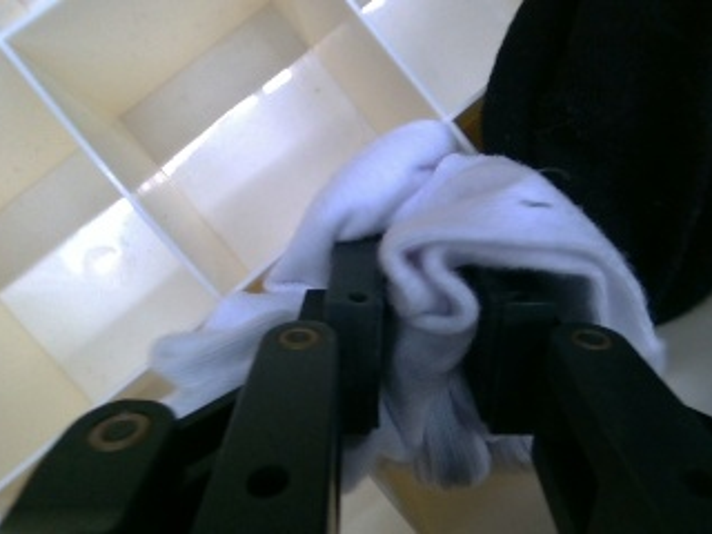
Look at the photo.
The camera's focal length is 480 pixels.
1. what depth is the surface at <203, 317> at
140 millimeters
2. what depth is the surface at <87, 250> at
140 millimeters
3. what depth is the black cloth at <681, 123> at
62 millimeters
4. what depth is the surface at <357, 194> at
73 millimeters
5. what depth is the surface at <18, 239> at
139 millimeters
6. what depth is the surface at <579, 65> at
67 millimeters
